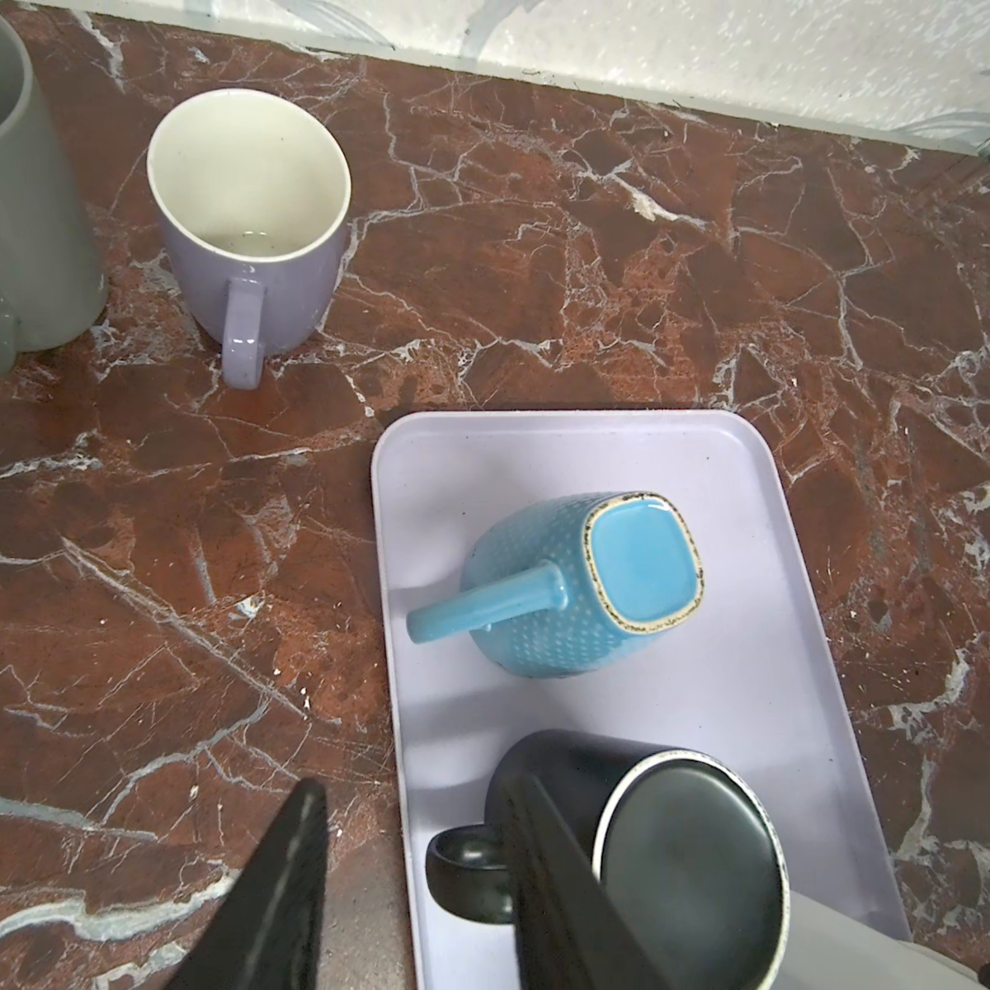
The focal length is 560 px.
[INFO] the lilac mug depth: 29.0 centimetres
[INFO] forward reach from the fingertips to the handle at pixel column 532, row 589: 11.9 centimetres
[INFO] TCP correction for the lilac mug: 8.5 centimetres to the left, then 10.0 centimetres up
[INFO] lateral correction for the handle at pixel column 532, row 589: right
